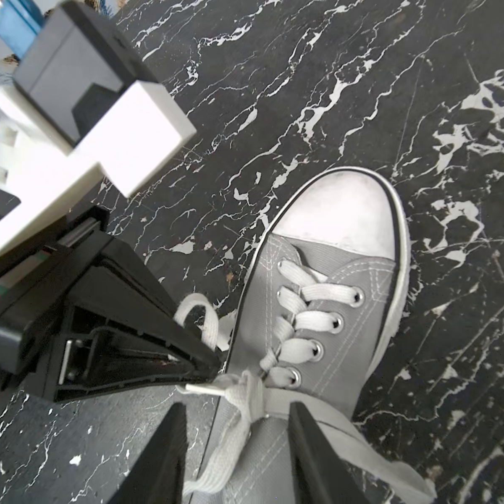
my fingertips and the sneaker, less than 30 mm apart? Yes or no?

No.

Depth to the white toe cap, please. Roughly is fine. Reply in plain English.

Close to 157 mm.

Left of the end effector or right of it, where's the white toe cap? Reply in plain English.

I'd say right.

